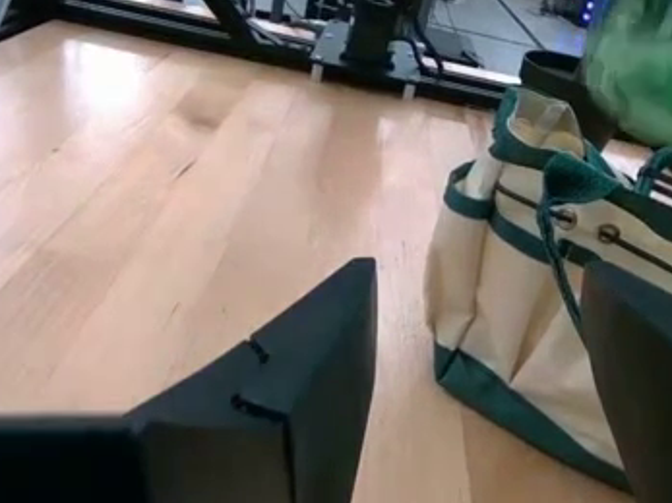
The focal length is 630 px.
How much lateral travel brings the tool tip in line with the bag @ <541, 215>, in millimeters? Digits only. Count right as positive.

36

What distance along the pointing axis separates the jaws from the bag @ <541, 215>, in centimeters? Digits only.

14.4

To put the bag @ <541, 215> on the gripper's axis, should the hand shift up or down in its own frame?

down

